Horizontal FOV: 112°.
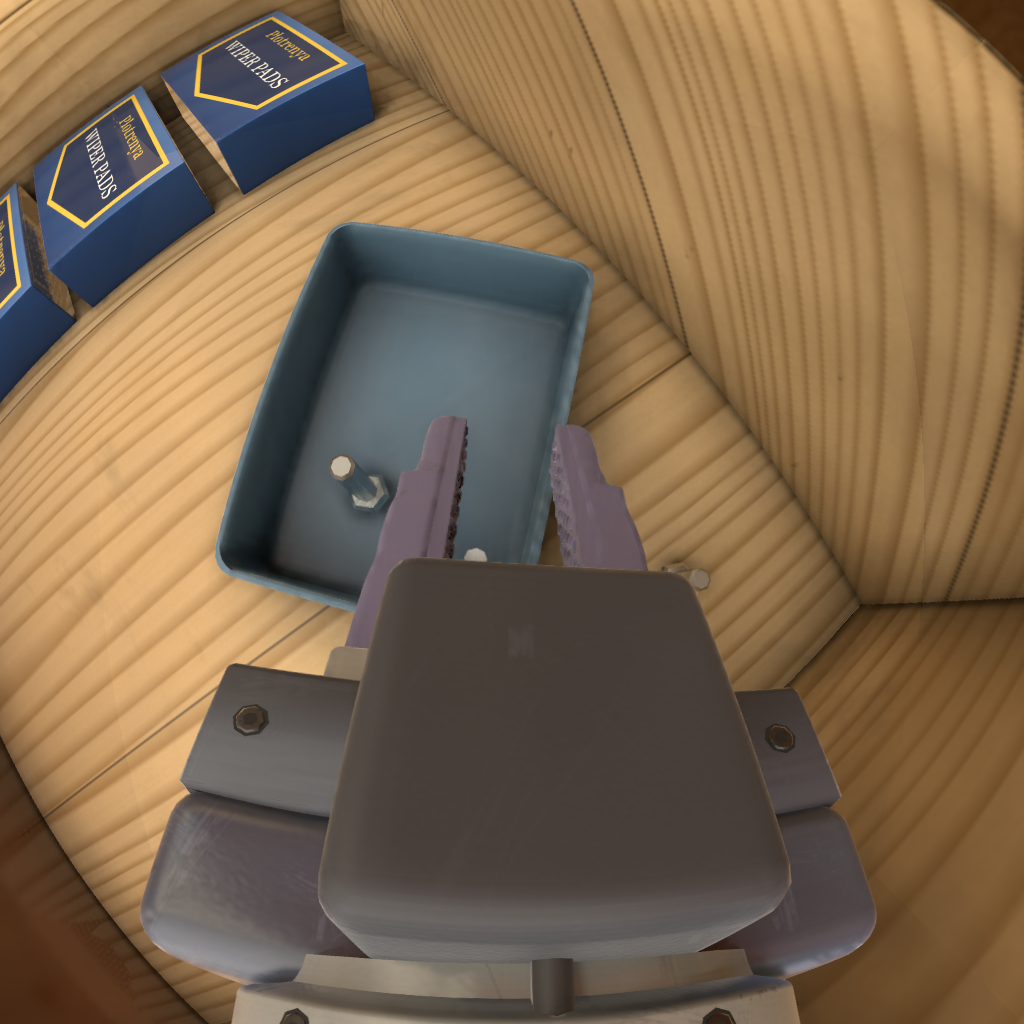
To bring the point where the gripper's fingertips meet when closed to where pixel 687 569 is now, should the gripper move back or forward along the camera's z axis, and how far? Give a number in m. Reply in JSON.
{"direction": "forward", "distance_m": 0.053}

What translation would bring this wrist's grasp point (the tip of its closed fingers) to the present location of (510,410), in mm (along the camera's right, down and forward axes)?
(0, -25, 74)

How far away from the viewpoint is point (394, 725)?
0.034 m

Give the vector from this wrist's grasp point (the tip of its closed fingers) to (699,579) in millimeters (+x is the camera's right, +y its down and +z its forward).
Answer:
(77, 49, 37)

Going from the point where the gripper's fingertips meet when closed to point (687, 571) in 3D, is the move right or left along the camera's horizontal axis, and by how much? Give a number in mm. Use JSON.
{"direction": "right", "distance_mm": 75}

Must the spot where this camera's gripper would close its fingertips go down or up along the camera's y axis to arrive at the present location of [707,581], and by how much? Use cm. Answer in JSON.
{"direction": "down", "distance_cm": 5.0}

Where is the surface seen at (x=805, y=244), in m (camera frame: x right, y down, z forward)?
(0.104, -0.094, 0.149)

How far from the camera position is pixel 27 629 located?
0.208m

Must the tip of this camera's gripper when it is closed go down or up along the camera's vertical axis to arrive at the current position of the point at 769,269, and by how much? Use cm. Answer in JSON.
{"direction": "up", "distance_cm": 7.2}

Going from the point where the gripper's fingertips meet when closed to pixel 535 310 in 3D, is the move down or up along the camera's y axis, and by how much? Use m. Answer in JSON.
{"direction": "up", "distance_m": 0.078}

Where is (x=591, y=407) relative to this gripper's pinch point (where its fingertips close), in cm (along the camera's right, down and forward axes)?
(3.9, -2.8, 8.0)

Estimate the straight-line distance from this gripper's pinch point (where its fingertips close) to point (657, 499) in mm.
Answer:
103

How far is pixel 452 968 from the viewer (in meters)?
0.029

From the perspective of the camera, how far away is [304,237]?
0.254m

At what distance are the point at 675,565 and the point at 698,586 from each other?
0.028 metres

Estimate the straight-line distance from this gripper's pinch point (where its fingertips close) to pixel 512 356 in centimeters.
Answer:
9.5

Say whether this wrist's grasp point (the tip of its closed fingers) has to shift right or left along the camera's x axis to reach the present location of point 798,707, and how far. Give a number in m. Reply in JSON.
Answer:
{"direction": "right", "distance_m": 0.041}

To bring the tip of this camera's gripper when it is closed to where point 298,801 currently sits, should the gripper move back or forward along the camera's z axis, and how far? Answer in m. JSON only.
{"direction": "back", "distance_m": 0.120}
